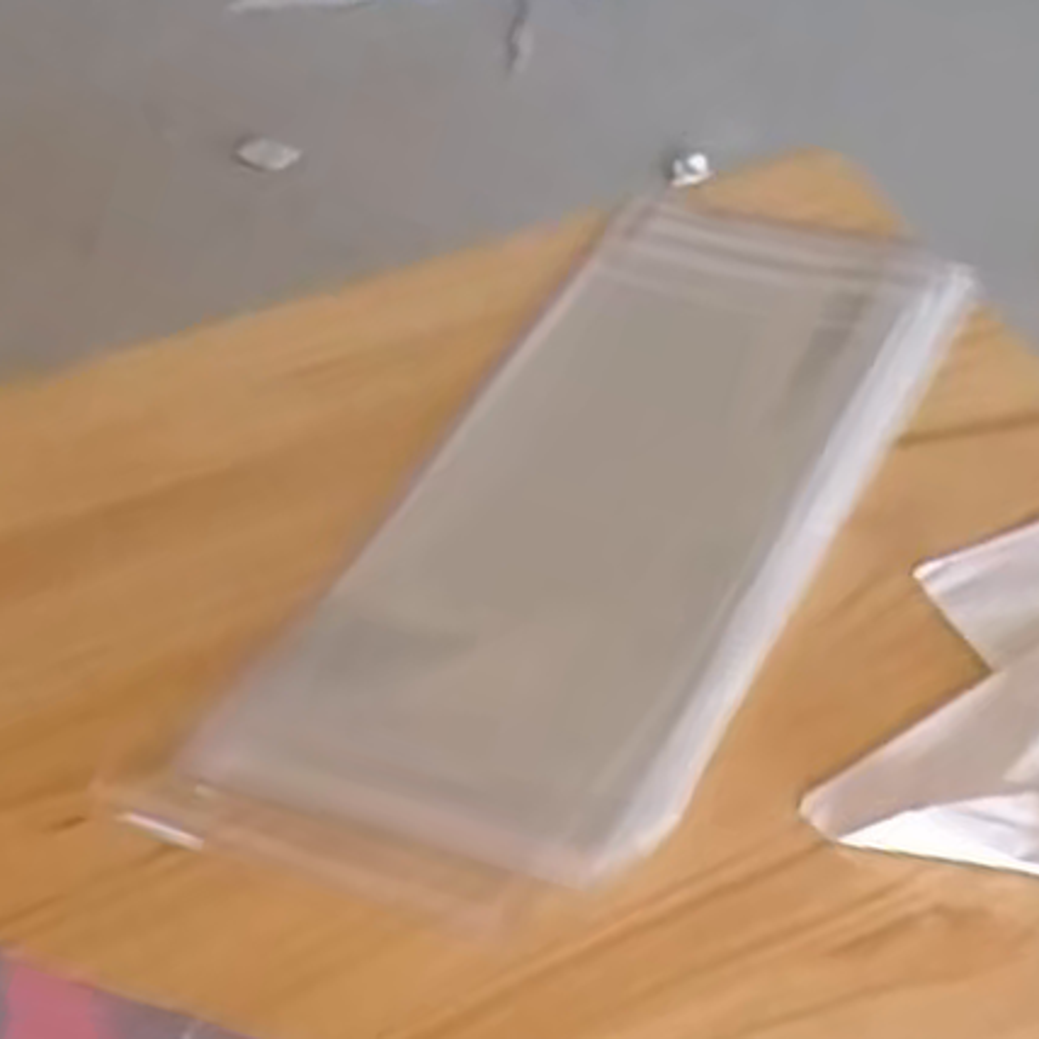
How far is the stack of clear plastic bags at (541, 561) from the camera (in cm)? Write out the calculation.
Opposite edges: (912, 244), (335, 883)
Physical size: about 31.4 cm
Apparent size = sqrt((912 - 335)^2 + (883 - 244)^2) = 861 px
Focal length: about 1830 px
Distance = focal length * physical size / apparent size = 1830 * 31.4 / 861 = 66.7 cm
